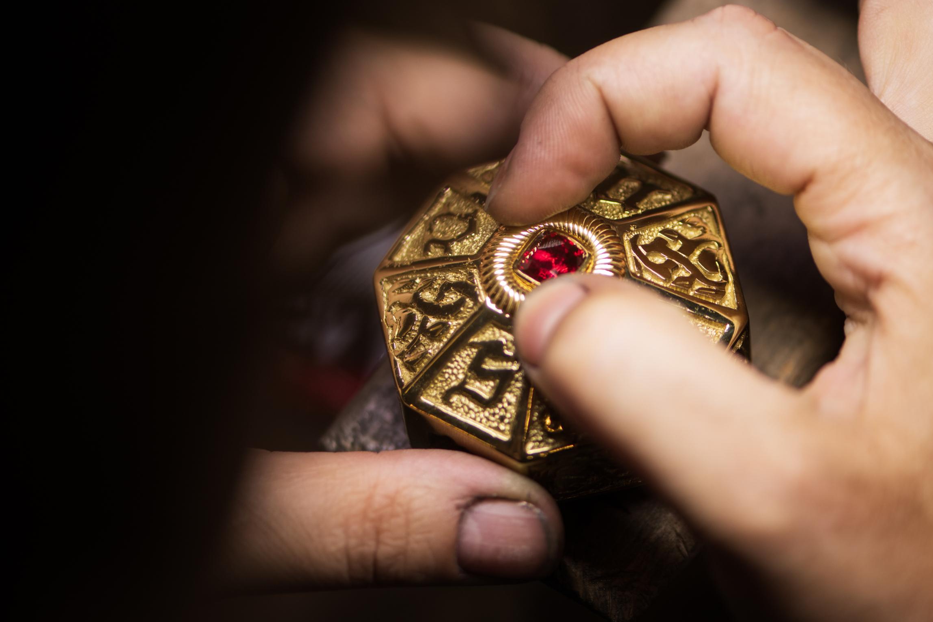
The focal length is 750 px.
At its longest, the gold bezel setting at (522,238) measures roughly 0.02 m.
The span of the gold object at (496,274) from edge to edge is 0.06 m.
